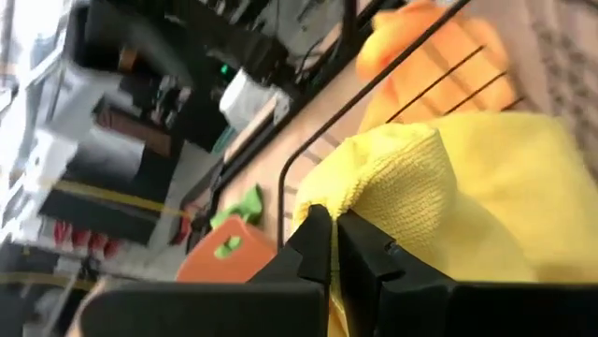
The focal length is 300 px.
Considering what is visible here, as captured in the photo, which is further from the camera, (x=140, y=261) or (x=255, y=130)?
(x=140, y=261)

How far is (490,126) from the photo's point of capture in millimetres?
193

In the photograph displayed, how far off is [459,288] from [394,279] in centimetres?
2.6

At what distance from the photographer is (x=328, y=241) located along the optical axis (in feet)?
0.26

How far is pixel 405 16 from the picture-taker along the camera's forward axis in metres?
0.34

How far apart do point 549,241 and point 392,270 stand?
0.14m

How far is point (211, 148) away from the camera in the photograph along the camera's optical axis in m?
4.36

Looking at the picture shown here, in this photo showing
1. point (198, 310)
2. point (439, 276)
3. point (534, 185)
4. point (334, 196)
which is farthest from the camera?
point (534, 185)

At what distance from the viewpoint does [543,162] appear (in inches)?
6.88

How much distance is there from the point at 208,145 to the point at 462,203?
175.79 inches

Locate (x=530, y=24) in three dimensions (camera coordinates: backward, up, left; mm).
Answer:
(-289, 142, -221)

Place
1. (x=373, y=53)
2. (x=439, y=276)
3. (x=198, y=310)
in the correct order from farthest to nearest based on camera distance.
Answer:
(x=373, y=53) > (x=439, y=276) > (x=198, y=310)

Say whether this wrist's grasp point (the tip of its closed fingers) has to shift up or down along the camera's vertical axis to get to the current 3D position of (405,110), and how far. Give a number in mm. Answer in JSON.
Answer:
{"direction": "up", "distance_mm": 86}

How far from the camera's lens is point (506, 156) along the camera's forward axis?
7.27 inches

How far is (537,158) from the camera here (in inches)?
6.97

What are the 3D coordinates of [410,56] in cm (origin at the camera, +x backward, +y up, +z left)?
(-34.6, 13.3, -12.5)

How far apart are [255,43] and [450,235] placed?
50.0cm

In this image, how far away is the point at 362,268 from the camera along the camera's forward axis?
71 mm

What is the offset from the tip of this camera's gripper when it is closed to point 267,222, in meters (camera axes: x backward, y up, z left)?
(-0.435, -0.070, 0.071)

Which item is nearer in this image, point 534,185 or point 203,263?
point 534,185

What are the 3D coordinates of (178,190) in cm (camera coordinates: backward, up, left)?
(-425.9, -25.4, 172.9)

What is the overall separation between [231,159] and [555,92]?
2.330 ft

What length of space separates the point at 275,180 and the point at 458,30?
38.6 centimetres

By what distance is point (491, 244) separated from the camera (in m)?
0.13

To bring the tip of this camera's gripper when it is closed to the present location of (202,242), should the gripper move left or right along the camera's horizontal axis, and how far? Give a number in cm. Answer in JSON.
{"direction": "left", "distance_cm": 14.6}

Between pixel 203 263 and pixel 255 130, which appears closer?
pixel 203 263

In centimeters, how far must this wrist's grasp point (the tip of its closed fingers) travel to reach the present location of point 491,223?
7.9
